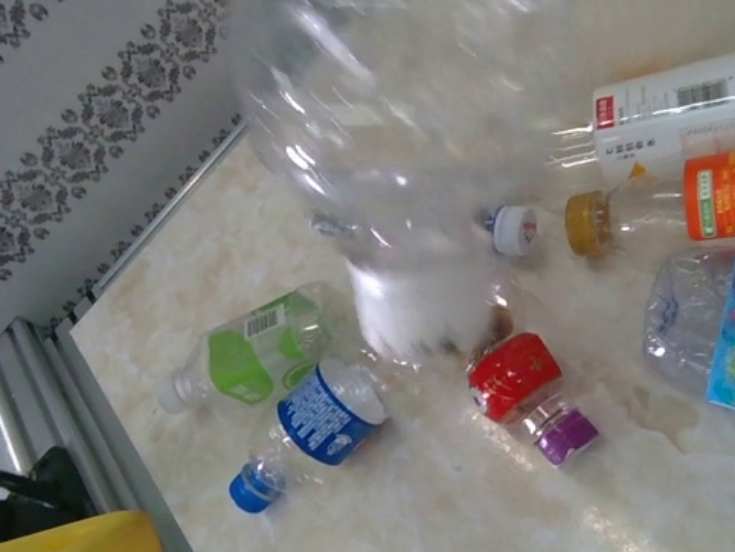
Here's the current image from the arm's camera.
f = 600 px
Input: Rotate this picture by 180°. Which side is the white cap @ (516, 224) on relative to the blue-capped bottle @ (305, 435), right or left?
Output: Left
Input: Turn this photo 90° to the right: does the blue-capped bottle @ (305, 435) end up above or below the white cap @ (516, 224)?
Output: Above
